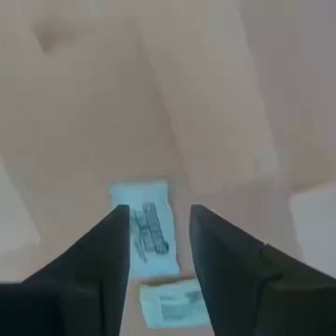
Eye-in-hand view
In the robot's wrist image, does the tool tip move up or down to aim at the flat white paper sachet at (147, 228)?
Go down.

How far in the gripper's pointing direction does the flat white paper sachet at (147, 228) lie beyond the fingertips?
Looks like 5.7 centimetres.

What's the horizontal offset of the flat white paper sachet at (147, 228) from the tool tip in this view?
Probably 0.3 centimetres to the left.

